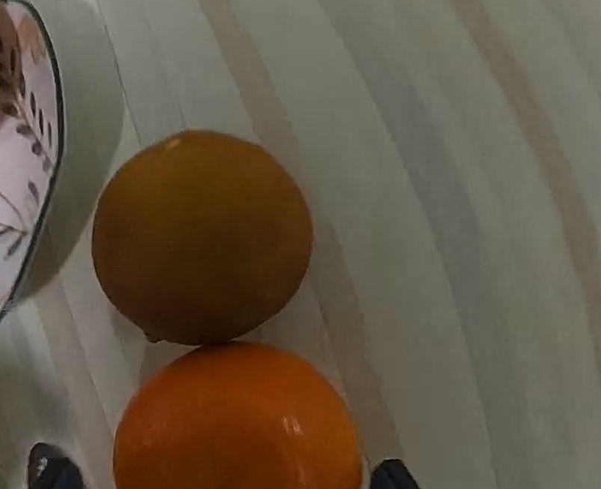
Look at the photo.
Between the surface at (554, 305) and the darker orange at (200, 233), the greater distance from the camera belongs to the surface at (554, 305).
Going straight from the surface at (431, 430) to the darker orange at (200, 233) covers 3.6 inches.
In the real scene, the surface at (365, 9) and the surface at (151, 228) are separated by 4.4 inches, point to point.
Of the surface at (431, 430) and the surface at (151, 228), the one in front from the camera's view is the surface at (151, 228).
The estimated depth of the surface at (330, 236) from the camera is 5.5 inches.
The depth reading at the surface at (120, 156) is 5.9 inches.
